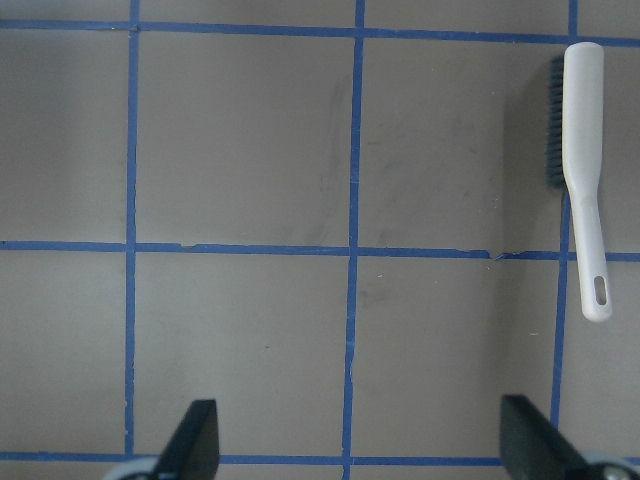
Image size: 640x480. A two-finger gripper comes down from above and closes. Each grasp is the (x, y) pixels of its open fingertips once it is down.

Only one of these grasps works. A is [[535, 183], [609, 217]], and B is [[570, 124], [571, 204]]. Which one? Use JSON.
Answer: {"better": "A", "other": "too_narrow"}

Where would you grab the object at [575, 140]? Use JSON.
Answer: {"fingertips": [[538, 187], [602, 188]]}

